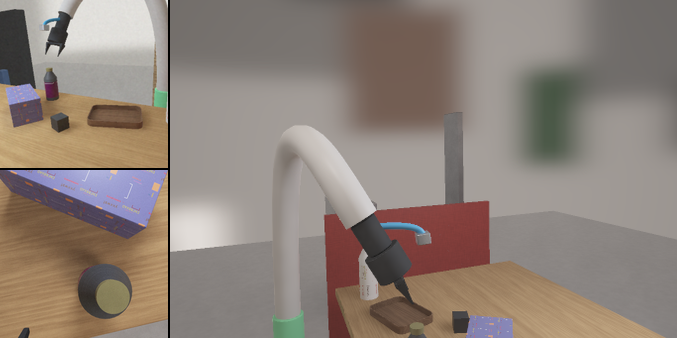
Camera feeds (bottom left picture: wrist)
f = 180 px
**Question:** Quick check: fingertips to the box, along the approach axis, how far? Round it.
**Answer:** 17 cm

**Question:** Move the end effector until it points at the box — how far in each direction, sideways and vertical? Round it.
**Answer:** 0 cm left / 5 cm up

**Question:** Along the gripper's pointing direction, would the bottle lie beyond a 4.1 cm advance? Yes or no?
**Answer:** yes

